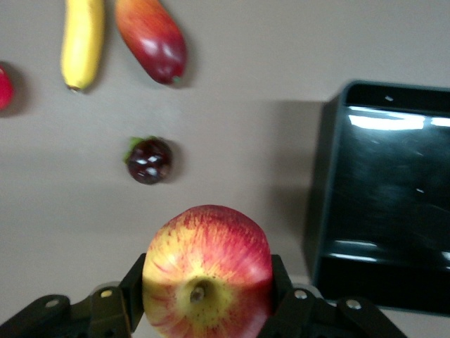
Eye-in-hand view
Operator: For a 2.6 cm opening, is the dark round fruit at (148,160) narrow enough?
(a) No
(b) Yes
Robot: a
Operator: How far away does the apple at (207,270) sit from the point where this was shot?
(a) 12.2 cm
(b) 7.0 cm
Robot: a
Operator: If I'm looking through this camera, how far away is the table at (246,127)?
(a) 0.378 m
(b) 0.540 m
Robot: a
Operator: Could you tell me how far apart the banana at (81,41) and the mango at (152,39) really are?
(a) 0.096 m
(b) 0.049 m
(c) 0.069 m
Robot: a
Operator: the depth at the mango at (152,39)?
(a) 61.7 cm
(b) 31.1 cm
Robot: b
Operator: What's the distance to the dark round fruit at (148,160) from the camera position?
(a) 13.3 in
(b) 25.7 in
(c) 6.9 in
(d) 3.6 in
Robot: a
